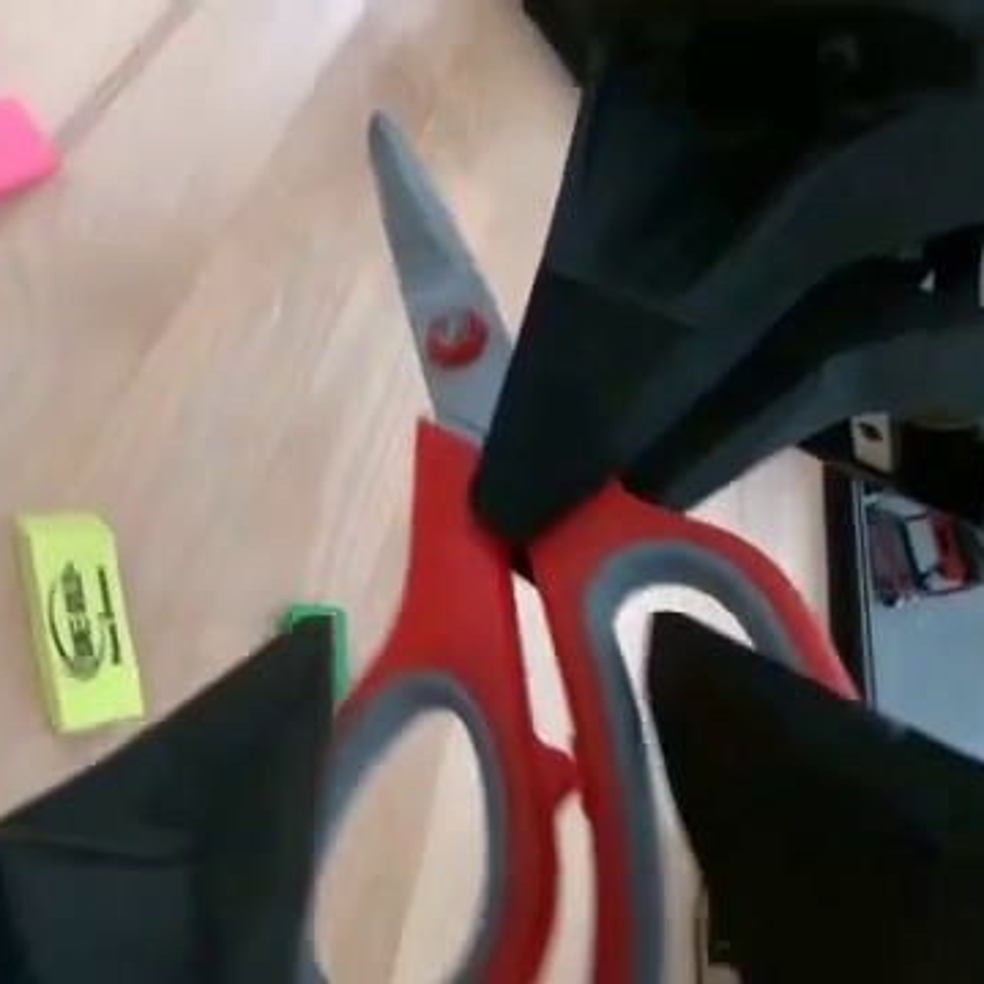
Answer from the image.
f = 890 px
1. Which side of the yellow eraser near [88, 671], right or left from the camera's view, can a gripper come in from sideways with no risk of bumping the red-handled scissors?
left
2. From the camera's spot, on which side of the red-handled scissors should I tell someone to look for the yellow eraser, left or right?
left
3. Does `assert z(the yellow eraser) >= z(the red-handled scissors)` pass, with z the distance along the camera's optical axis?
yes
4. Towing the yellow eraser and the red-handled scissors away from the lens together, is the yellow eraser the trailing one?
no
